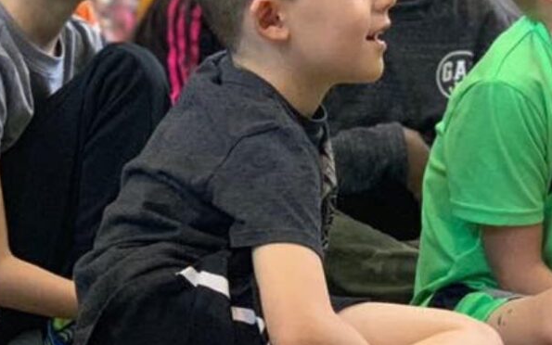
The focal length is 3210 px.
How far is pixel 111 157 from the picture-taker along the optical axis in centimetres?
455

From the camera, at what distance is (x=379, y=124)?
16.8 ft

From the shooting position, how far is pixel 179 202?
387 cm

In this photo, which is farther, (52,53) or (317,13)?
(52,53)

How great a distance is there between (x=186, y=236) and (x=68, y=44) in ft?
4.14

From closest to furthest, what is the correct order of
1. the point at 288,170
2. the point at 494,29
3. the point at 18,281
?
the point at 288,170, the point at 18,281, the point at 494,29

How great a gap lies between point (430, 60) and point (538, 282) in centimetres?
101

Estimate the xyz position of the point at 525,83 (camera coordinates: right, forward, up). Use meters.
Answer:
(0.34, 4.34, 0.12)

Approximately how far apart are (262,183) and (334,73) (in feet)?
1.01

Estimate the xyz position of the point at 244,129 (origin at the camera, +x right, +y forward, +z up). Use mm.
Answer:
(-37, 3810, 51)

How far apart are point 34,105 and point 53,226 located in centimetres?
18

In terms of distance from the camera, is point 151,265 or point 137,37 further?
point 137,37

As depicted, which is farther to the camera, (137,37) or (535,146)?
(137,37)

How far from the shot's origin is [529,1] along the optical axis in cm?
466

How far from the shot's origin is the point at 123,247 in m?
3.91

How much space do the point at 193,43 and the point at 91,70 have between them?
3.74ft

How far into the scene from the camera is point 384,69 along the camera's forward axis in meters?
5.22

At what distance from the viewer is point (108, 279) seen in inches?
152

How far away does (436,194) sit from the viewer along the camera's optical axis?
449 centimetres

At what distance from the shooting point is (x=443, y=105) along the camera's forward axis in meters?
5.25

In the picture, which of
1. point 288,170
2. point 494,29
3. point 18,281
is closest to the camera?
point 288,170

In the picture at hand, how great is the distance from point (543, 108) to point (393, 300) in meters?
0.60

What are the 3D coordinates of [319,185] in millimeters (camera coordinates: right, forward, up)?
(52, 3820, -16)
